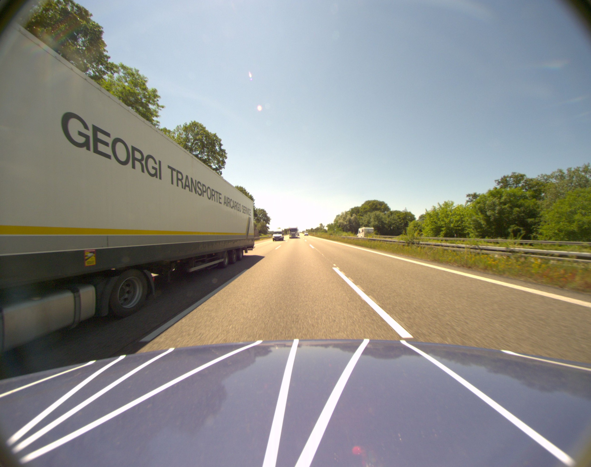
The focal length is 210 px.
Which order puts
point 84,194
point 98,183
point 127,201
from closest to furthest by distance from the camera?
point 84,194, point 98,183, point 127,201

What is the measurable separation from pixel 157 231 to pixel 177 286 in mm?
2870

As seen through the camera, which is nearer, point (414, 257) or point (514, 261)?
point (514, 261)

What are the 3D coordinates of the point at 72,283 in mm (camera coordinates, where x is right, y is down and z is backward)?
(-3218, 680, -2978)

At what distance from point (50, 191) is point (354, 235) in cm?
3188

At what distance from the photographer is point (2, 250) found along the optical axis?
7.50 feet

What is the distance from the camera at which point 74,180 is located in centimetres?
306

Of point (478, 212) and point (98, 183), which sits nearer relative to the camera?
point (98, 183)

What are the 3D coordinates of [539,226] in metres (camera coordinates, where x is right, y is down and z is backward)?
(32.61, -1.29, -27.88)

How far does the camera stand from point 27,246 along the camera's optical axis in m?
2.49

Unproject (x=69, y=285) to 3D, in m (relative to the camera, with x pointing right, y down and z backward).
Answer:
(-3.20, 0.70, -2.92)

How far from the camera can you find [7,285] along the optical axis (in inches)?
91.5

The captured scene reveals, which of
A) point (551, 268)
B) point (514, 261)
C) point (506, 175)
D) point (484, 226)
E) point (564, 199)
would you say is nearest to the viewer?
point (551, 268)

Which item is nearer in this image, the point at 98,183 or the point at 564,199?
the point at 98,183

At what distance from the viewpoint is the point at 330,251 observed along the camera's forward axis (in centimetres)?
1727

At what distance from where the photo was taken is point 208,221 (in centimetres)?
761

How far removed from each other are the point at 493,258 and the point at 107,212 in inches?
457

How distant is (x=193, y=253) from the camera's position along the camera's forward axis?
6379mm

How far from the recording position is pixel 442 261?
10093 millimetres

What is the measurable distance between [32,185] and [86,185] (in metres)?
0.67

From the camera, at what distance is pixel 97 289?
3.67 meters

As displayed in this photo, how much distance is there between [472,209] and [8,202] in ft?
177

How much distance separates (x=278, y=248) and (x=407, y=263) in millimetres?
13853
